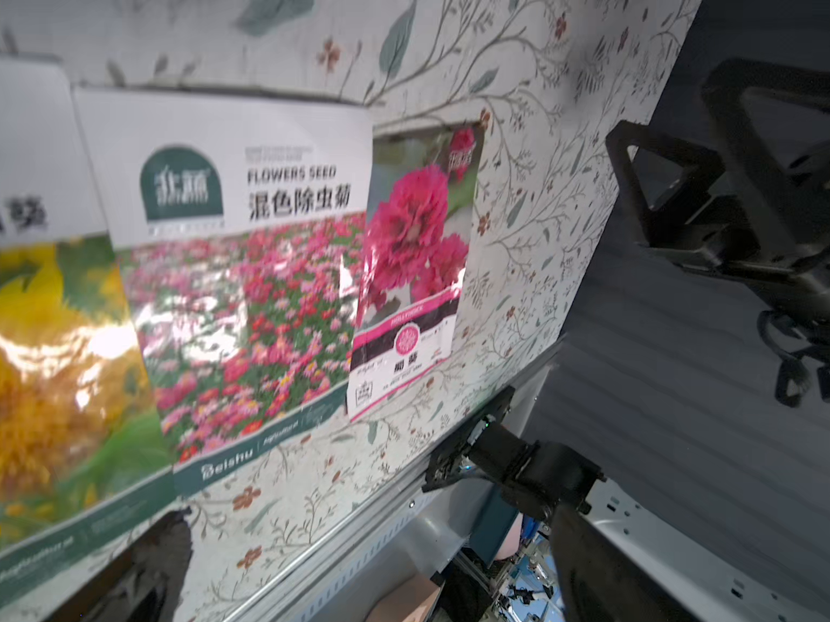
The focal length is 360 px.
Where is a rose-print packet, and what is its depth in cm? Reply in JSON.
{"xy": [426, 163], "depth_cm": 20.1}
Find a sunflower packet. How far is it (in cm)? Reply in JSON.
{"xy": [9, 450], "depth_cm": 12.3}
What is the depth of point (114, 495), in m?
0.158
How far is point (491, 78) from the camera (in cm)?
21.5
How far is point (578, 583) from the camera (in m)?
0.080
